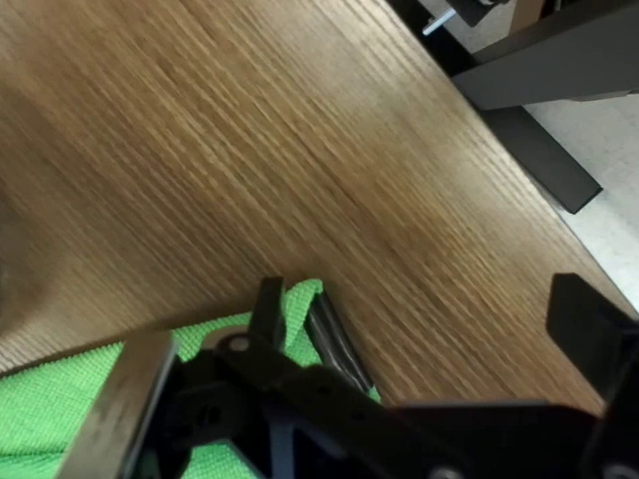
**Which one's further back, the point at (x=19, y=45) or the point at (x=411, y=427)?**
point at (x=19, y=45)

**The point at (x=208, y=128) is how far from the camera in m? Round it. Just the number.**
0.20

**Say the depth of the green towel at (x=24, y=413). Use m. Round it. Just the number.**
0.22

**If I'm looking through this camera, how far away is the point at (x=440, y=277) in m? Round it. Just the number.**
0.21

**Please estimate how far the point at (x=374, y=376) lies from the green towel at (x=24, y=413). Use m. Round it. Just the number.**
0.15

